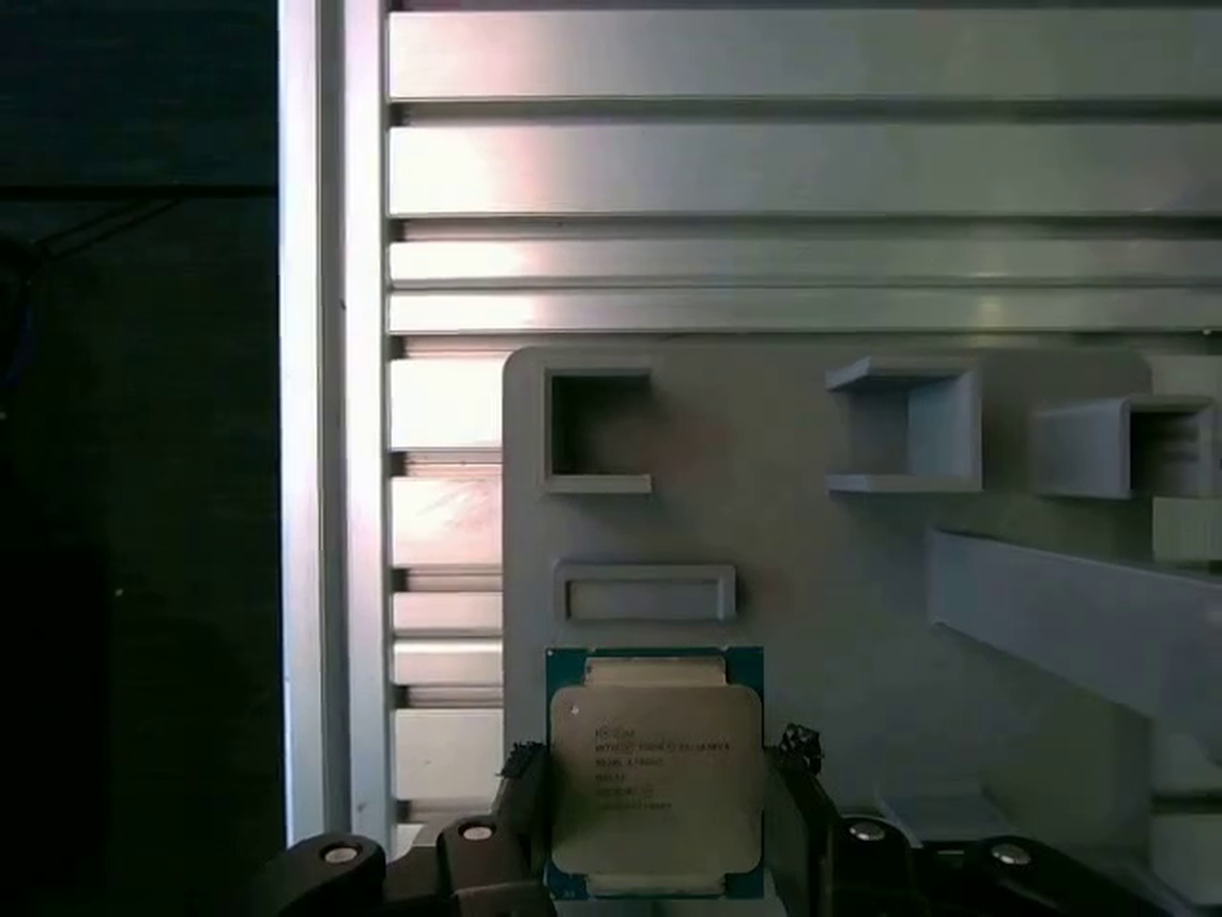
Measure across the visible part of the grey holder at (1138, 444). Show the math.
Physical span ≈ 2.8 cm
Edge pixels: (1122, 399), (1127, 498)
Span in pixels = sqrt((1127 - 1122)^2 + (498 - 399)^2) = 99 px
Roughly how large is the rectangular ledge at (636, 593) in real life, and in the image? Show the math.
Physical span ≈ 5.6 cm
Edge pixels: (556, 593), (734, 593)
Span in pixels = 734 - 556 = 178 px
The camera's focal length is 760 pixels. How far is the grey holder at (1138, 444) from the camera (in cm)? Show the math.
Distance = focal length * physical span / span in pixels = 760 * 2.8 / 99 = 21.5 cm
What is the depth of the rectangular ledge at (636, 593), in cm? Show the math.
Distance = focal length * physical span / span in pixels = 760 * 5.6 / 178 = 23.9 cm
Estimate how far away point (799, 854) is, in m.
0.121
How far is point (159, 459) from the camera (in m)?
1.101
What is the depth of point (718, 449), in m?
0.252
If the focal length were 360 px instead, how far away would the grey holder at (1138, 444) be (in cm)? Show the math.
Distance = focal length * physical span / span in pixels = 360 * 2.8 / 99 = 10.2 cm
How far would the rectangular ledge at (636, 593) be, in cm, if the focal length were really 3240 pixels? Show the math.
Distance = focal length * physical span / span in pixels = 3240 * 5.6 / 178 = 101.9 cm
